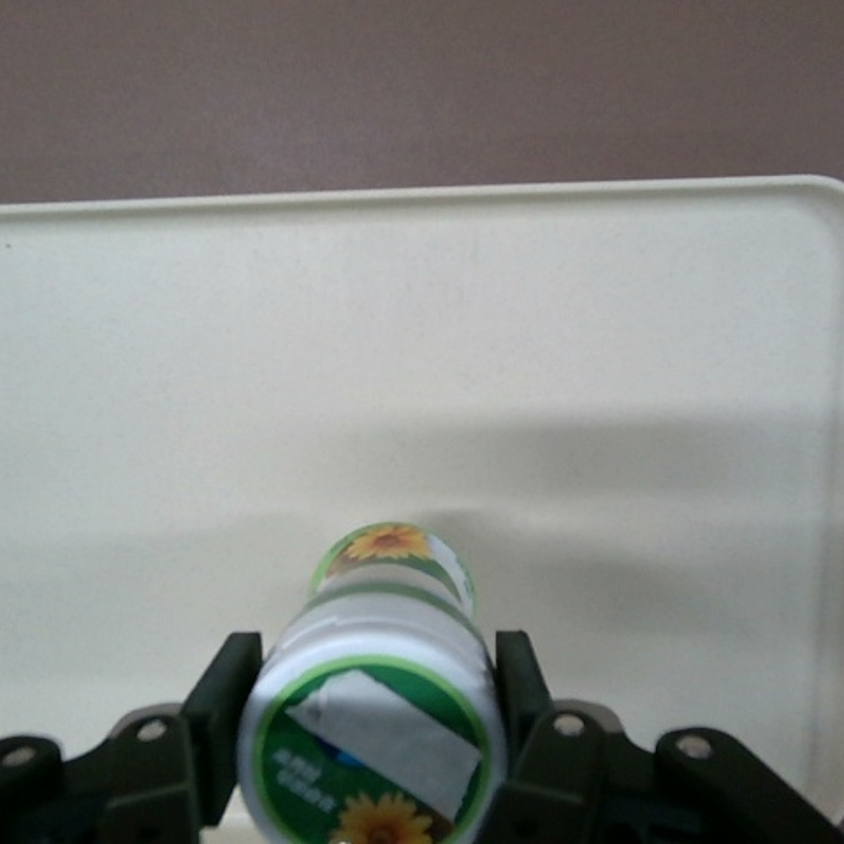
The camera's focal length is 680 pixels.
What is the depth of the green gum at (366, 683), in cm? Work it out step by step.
Real span ~ 4.4 cm
Edge pixels: (257, 683), (491, 683)
Span in pixels = 491 - 257 = 234 px
Depth = focal length * real span / span in pixels = 680 * 4.4 / 234 = 12.8 cm
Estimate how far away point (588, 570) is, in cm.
27.3
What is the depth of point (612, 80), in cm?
24.6
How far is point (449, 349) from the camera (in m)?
0.263
